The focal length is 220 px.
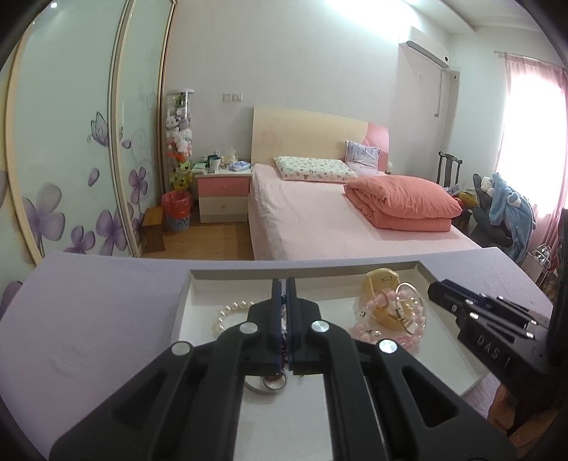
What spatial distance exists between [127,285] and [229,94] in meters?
1.968

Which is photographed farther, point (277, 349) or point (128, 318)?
point (128, 318)

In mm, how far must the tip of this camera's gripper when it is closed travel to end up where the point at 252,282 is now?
125

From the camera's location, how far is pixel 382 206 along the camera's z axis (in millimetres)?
1091

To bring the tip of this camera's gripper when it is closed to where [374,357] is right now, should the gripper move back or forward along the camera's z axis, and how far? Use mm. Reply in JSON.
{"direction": "back", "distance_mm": 64}

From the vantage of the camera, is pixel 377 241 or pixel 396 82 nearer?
pixel 377 241

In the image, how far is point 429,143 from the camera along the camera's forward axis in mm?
2288

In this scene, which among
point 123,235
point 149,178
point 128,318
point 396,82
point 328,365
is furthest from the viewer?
point 396,82

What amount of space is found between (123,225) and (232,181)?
0.928 metres

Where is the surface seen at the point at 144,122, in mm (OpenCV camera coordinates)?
(-1088, -851, 1294)

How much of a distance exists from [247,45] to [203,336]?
221.7cm

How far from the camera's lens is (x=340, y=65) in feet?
5.496

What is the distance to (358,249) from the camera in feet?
3.084

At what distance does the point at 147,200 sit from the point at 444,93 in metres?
3.779

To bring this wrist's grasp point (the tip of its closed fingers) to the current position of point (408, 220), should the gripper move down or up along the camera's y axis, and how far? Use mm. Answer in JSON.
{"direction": "up", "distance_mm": 99}

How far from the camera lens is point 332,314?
23.5 centimetres

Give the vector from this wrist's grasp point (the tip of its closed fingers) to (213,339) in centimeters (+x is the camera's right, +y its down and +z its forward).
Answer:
(-6.9, 7.2, 5.9)

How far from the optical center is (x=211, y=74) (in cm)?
152.1

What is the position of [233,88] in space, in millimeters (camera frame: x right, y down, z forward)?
(-452, -1305, 1638)

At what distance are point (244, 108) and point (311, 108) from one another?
0.640 m

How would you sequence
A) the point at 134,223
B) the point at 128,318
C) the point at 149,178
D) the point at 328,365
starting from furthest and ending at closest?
the point at 149,178 > the point at 134,223 > the point at 128,318 > the point at 328,365

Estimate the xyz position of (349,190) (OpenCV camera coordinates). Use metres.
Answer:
(0.465, -0.288, 1.482)

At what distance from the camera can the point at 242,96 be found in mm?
1697

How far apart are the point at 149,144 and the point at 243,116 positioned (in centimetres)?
88.4

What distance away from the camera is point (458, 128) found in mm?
1990

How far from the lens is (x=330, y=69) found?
1689 mm

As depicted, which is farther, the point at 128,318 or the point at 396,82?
the point at 396,82
